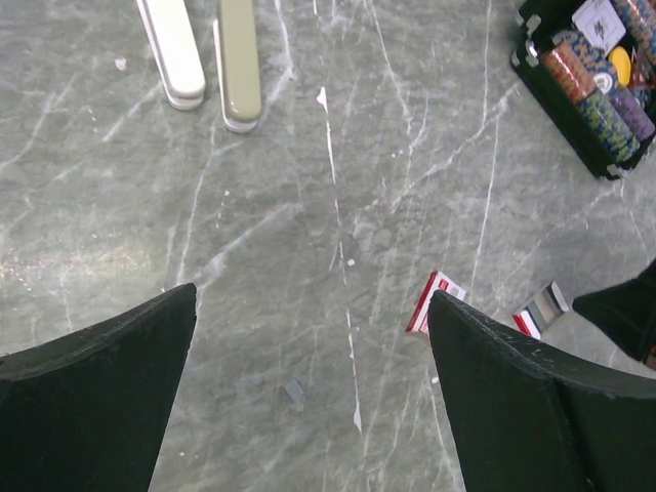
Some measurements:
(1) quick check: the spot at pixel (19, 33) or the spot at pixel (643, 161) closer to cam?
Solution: The spot at pixel (19, 33)
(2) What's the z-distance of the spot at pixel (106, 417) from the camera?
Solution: About 3.5 in
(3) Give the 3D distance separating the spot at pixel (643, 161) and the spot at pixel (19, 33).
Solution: About 28.6 in
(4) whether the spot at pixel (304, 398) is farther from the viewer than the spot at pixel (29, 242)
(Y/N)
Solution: Y
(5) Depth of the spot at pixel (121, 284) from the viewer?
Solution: About 12.0 in
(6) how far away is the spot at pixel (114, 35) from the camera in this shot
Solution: About 12.9 in
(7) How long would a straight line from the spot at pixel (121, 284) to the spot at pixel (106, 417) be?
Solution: About 9.4 in
